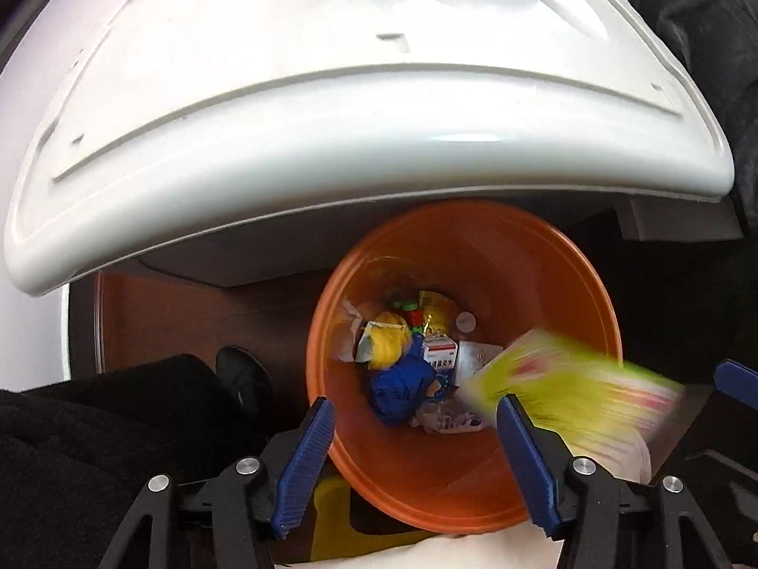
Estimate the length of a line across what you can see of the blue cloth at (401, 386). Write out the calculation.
Physical size ≈ 8.7 cm
Edge pixels: (374, 412), (428, 362)
Size in the image = √((428 - 374)² + (412 - 362)²) = 74 px
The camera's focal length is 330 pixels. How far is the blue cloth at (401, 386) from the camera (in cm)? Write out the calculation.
Depth = focal length · physical size / size in the image = 330 · 8.7 / 74 = 38.8 cm
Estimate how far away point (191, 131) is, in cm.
11.4
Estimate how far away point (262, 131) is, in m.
0.112
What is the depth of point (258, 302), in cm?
47.4
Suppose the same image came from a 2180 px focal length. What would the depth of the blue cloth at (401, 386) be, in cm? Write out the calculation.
Depth = focal length · physical size / size in the image = 2180 · 8.7 / 74 = 256.3 cm
